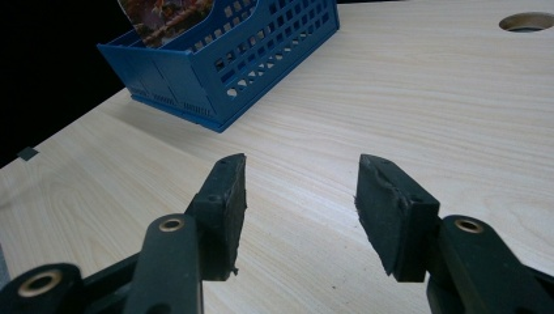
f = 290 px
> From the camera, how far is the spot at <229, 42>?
303 mm.
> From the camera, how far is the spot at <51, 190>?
342 mm.
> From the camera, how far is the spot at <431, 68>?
304 mm.
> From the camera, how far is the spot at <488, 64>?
283 mm.
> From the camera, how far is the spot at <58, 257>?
258 mm.
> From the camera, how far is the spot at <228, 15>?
476 mm.
